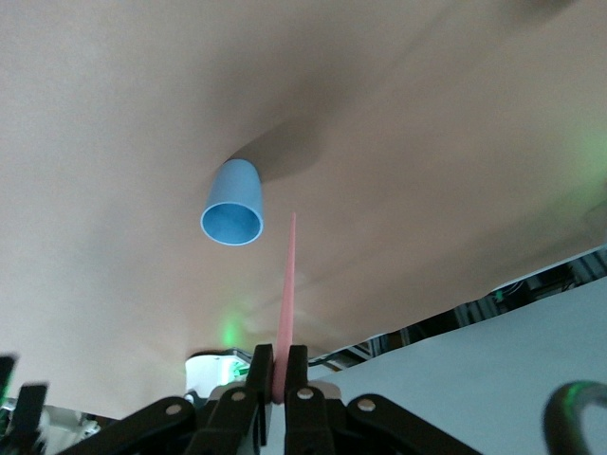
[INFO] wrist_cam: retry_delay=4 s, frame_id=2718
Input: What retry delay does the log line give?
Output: The log line gives a retry delay of 4 s.
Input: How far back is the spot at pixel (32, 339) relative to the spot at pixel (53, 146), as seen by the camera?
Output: 39.9 cm
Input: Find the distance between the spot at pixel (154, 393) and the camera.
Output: 119.3 cm
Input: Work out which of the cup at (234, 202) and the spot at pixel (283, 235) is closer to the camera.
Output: The cup at (234, 202)
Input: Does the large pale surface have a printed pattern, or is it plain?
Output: It is plain, with only soft shadows and patches of green light on it.
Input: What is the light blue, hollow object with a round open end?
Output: A cup
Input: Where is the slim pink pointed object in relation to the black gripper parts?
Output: Between the black gripper fingers
